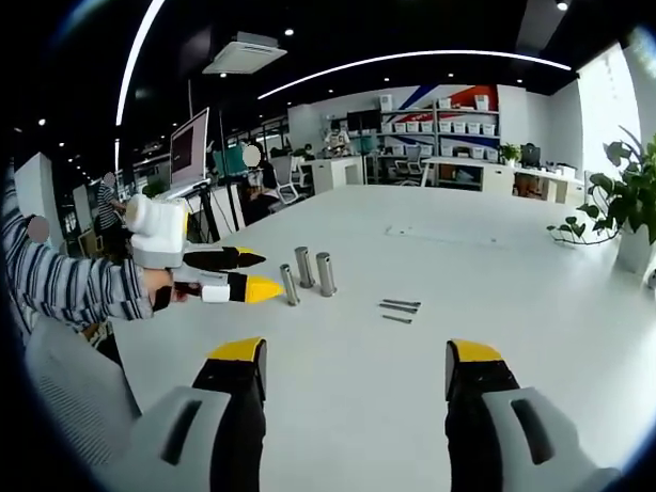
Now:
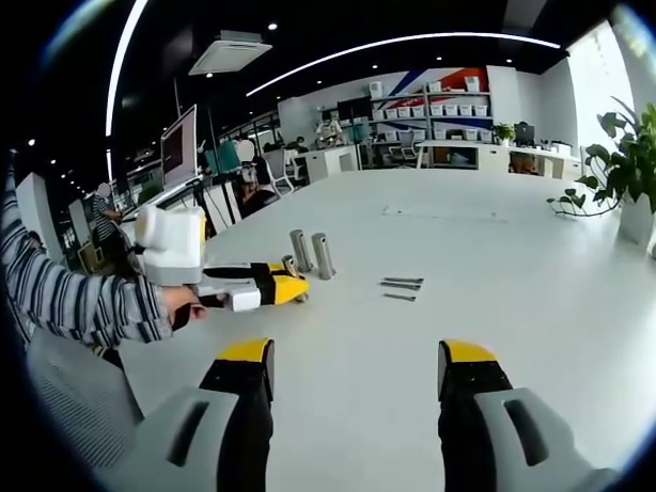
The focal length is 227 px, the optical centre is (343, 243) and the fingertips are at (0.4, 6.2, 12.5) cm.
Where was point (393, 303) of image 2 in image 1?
[390, 325]
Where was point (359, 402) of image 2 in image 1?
[353, 416]
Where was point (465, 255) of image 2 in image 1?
[463, 280]
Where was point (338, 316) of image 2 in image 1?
[336, 333]
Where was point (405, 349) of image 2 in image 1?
[399, 369]
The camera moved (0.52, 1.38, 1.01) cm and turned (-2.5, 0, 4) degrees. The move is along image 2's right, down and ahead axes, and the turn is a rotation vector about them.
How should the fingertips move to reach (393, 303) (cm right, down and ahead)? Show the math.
In image 1: (390, 325)
Lens distortion: small
With the camera's turn undone = (390, 325) rotated by (2.5, 0, -4) degrees = (395, 311)
Parallax in y = 311 - 303 = 8 px, too small to triangulate
Depth ≈ 25.7 cm
Right of the camera ≈ 5.8 cm
Down from the camera ≈ 7.1 cm
From the fingertips = (right, down, depth) - fingertips = (5.8, 7.1, 25.7) - (0.4, 6.2, 12.5) = (5.4, 0.9, 13.2) cm
Would the fingertips close on that exact spot? no
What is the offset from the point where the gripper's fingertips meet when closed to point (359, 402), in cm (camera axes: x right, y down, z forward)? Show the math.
In image 1: (353, 416)
Lens distortion: too large to triangulate
Depth ≈ 15.3 cm
Right of the camera ≈ 1.3 cm
Down from the camera ≈ 13.2 cm
From the fingertips = (right, down, depth) - fingertips = (1.3, 13.2, 15.3) - (0.4, 6.2, 12.5) = (0.9, 7.0, 2.8) cm
Would the fingertips close on that exact spot? no
